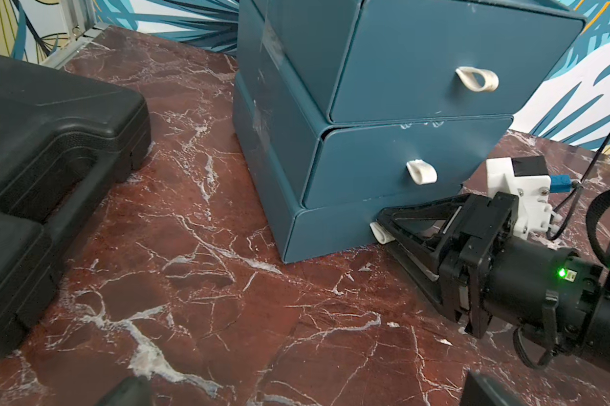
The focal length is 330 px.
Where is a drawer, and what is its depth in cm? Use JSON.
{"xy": [392, 11], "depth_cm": 16.4}
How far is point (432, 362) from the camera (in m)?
0.285
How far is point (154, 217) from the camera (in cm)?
31.3
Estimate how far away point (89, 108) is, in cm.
29.2
